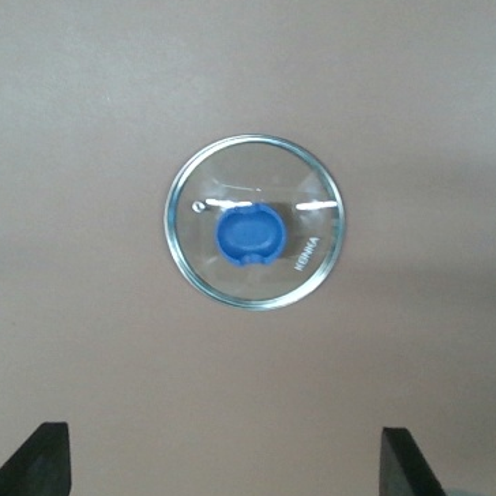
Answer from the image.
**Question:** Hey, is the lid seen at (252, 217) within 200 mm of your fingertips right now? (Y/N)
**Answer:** N

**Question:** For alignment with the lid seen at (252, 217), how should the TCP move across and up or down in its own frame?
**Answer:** right 4 mm / up 71 mm

